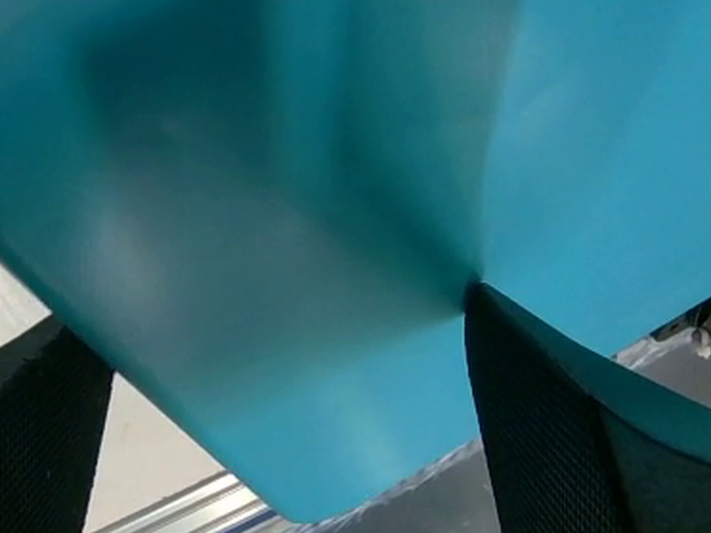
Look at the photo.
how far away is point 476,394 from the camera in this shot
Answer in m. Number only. 0.137
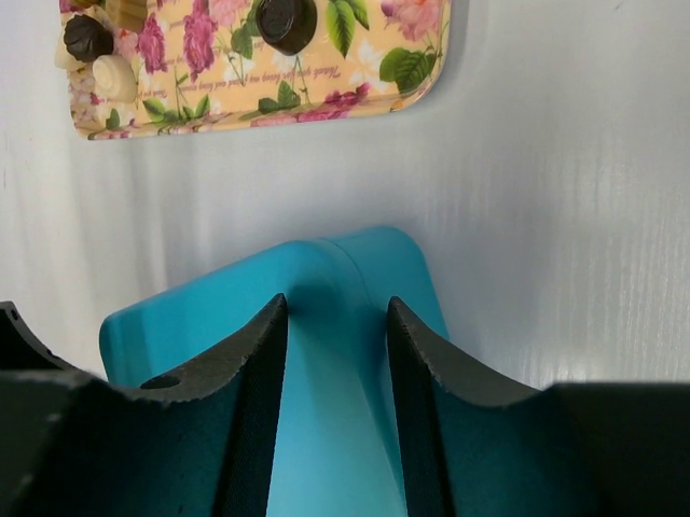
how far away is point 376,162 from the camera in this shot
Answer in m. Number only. 0.194
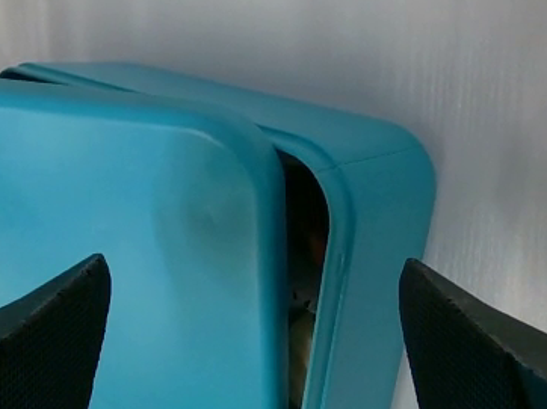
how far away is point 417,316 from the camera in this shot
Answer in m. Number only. 0.133
